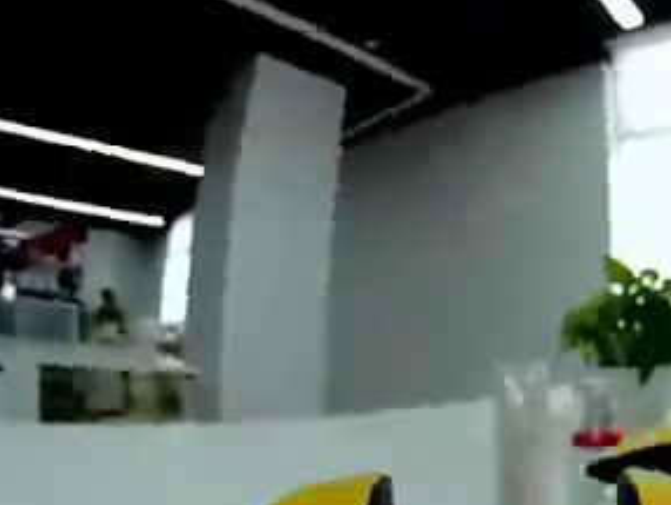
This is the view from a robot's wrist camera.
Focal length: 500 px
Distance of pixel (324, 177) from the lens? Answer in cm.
313
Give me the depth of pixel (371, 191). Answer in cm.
384
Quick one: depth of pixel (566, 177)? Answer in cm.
252
